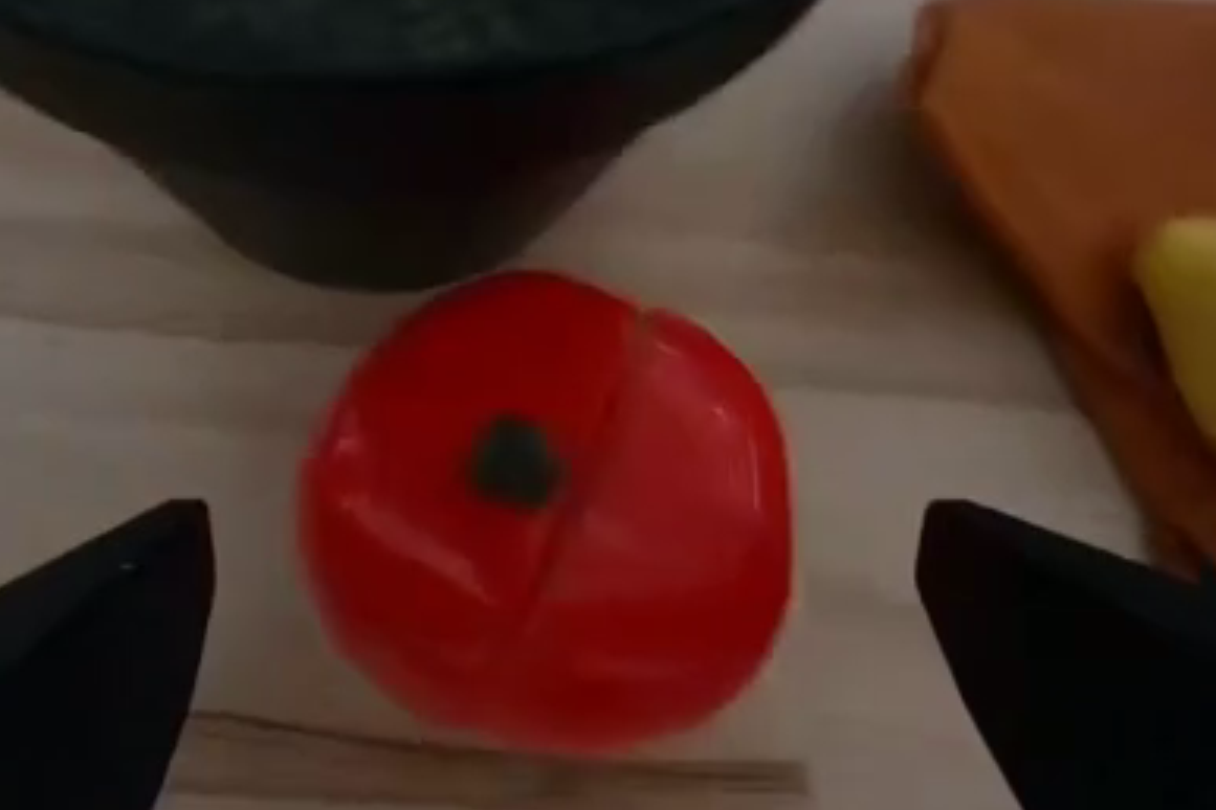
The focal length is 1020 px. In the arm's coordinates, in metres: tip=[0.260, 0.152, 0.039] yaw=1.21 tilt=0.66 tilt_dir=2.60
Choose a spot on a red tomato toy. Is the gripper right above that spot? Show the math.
Red tomato toy: at (545, 510)
Spot straight below the gripper: (571, 558)
Offset right in the picture: about -0.004 m
Offset up in the picture: about 0.005 m
Picture right, in the arm's axes = (cos(yaw), sin(yaw)) = (cos(1.21), sin(1.21)) = (0.353, 0.936)
Picture up, in the arm's axes = (-sin(yaw), cos(yaw)) = (-0.936, 0.353)
Move = offset right * picture right + offset up * picture up = -0.004 * (0.353, 0.936) + 0.005 * (-0.936, 0.353) = (-0.006, -0.002) m
New position = tip + move = (0.260, 0.152) + (-0.006, -0.002) = (0.254, 0.150) m
Length of the move = sqrt((-0.006)^2 + (-0.002)^2) = 0.006 m
Lined up (within 0.02 m)? 0.006 < 0.02, so yes
